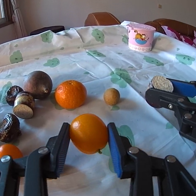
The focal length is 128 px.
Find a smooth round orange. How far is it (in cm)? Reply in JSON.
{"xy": [89, 133], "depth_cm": 10.3}
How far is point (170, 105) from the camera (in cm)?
11.0
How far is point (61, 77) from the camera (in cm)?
26.2
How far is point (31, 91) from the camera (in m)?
0.181
